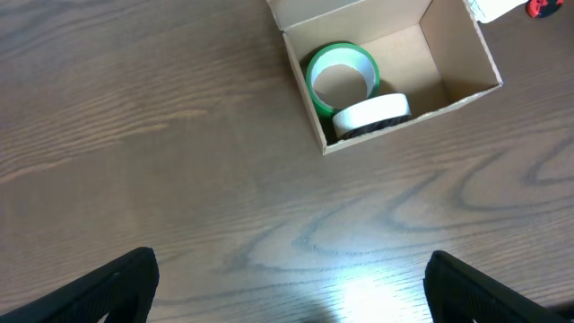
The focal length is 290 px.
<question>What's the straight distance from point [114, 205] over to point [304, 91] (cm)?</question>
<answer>32.6 centimetres</answer>
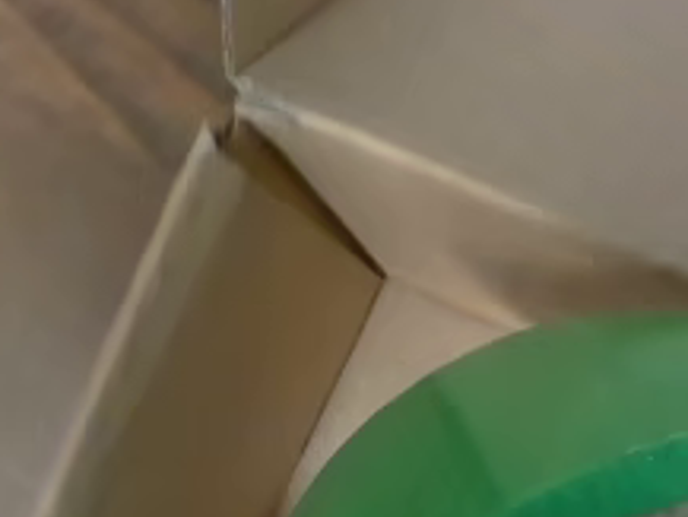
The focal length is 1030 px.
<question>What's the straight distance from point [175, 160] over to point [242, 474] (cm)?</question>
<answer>8.9 centimetres</answer>
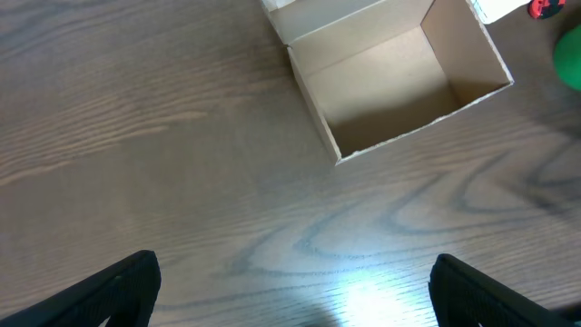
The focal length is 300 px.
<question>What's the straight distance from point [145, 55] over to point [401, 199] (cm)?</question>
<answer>42.2 centimetres</answer>
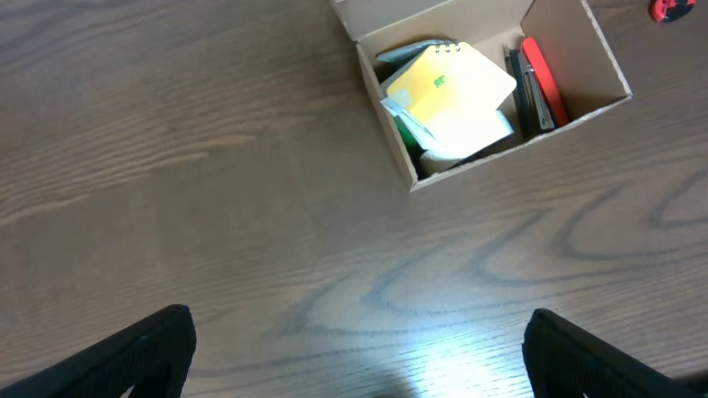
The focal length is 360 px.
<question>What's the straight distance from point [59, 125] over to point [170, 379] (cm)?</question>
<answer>51.0 centimetres</answer>
